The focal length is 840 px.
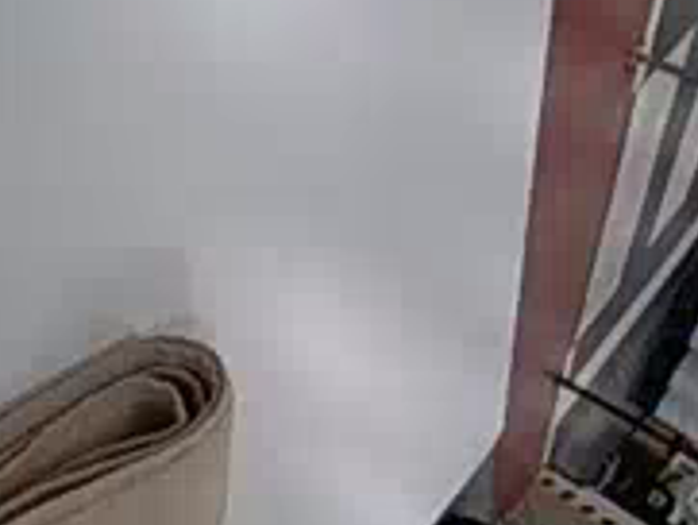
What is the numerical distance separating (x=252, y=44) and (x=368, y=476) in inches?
17.91

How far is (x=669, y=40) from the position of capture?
3.529m

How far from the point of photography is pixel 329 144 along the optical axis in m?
0.388

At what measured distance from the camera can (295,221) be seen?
39.6cm

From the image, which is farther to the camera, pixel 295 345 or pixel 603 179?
pixel 603 179

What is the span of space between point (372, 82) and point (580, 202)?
137.77 inches

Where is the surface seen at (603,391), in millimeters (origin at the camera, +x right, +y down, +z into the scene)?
(1940, 997, 6541)

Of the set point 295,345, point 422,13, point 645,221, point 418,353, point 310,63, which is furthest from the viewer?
point 645,221

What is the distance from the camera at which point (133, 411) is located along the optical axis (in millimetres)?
332

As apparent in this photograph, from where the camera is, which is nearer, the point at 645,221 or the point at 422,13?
the point at 422,13

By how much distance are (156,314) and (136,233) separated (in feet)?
0.156

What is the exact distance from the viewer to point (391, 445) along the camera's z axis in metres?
0.693

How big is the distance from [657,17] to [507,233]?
2.996 metres

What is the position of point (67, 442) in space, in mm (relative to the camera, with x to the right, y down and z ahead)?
(-107, 68, 310)

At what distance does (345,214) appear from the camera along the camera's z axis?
1.415 feet

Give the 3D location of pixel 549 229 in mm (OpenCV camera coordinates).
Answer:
(839, -137, 3603)

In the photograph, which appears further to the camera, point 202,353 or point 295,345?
point 295,345

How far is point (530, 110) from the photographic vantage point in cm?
56.4

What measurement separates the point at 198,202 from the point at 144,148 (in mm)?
44

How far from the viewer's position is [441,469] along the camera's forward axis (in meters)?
0.872

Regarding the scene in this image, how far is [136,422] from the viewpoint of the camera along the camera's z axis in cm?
33.6

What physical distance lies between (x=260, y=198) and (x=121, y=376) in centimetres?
9.7

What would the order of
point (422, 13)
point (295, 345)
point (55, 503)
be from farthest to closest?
point (295, 345), point (422, 13), point (55, 503)
